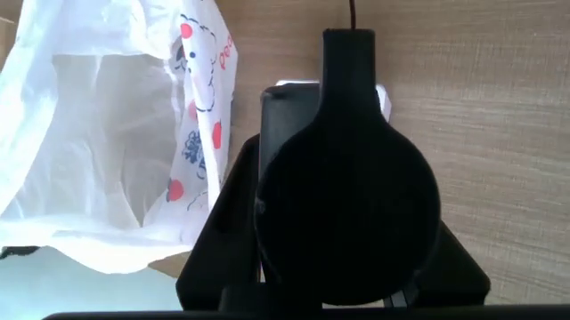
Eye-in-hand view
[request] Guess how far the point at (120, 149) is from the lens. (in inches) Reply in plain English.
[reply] Measured from the camera, the point at (120, 149) is 15.5 inches away.
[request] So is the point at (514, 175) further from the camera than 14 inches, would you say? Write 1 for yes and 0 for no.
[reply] 0
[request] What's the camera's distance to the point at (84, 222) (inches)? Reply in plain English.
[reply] Seen from the camera, the point at (84, 222) lies at a depth of 12.5 inches.
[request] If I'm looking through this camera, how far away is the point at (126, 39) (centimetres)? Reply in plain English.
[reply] Relative to the camera, the point at (126, 39) sits at a depth of 31.4 centimetres.
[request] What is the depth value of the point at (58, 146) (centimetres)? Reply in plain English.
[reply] Seen from the camera, the point at (58, 146) lies at a depth of 34.5 centimetres.
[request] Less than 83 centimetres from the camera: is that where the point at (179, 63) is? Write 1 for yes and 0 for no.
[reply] 1
